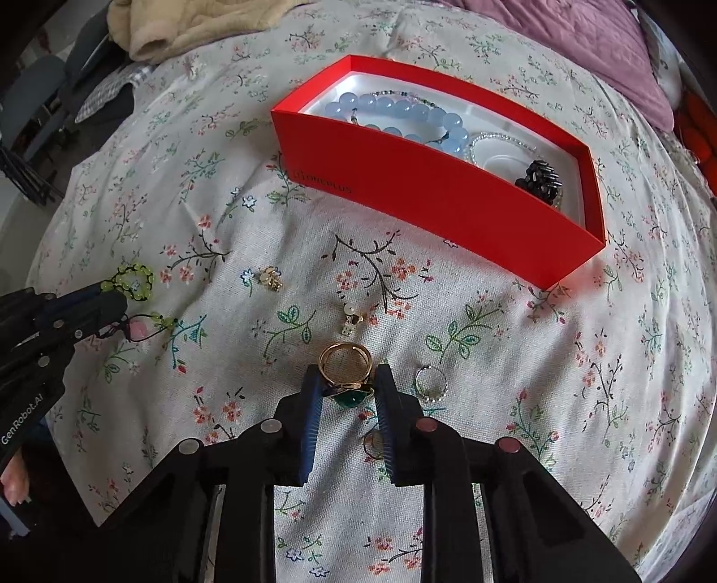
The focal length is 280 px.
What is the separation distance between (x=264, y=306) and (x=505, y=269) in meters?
0.136

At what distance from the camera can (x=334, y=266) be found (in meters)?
0.145

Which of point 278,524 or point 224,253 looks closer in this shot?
point 278,524

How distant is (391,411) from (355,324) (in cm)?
5.7

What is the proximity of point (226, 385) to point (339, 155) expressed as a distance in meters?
0.133

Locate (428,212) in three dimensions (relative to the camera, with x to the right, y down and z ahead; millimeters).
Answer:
(41, -48, 136)

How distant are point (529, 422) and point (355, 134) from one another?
6.66 inches

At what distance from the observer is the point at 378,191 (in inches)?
5.50

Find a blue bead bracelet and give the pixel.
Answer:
(403, 113)

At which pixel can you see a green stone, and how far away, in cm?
[349,399], 11.8 cm

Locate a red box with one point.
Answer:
(429, 197)

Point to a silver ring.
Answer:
(429,381)

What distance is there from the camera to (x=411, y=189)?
12.7 cm

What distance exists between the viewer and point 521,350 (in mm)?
126

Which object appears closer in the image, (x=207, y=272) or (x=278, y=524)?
(x=278, y=524)

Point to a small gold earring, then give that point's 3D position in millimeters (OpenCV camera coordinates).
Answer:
(271,278), at (-44, -14, 146)

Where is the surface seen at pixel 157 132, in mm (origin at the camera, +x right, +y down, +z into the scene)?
(-240, -212, 228)

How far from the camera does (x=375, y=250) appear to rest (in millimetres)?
144

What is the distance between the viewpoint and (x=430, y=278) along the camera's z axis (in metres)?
0.139

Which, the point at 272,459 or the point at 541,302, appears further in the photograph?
the point at 541,302

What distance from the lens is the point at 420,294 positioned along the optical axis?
13.8cm

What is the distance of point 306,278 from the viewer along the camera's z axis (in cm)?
14.5

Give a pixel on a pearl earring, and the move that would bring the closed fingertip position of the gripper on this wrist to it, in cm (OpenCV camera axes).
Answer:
[352,318], offset (0.0, -2.9, 0.9)
